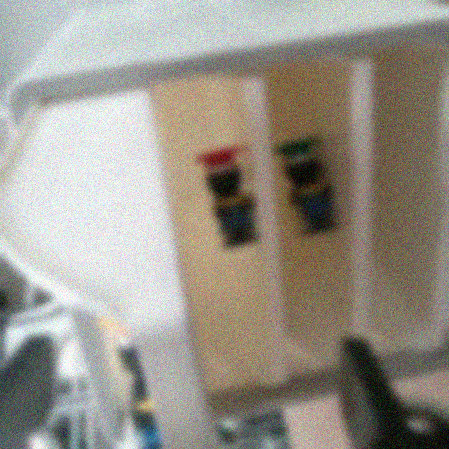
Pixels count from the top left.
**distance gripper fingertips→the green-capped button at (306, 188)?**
~274 millimetres

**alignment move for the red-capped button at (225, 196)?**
Right by 7 millimetres, up by 21 millimetres

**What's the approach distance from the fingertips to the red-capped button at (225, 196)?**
~251 millimetres

